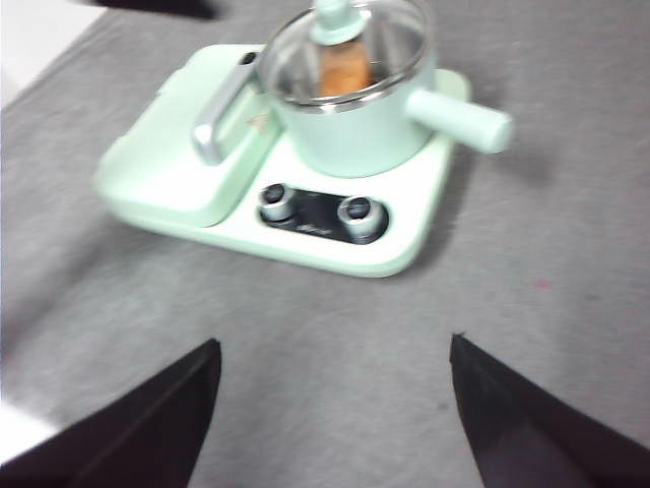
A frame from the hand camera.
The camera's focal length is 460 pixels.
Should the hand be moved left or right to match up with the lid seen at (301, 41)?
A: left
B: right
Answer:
A
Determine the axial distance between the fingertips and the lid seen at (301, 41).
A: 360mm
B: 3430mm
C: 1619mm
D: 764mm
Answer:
A
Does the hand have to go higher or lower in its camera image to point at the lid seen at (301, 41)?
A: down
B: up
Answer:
B
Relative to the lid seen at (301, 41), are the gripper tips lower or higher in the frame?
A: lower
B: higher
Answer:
A
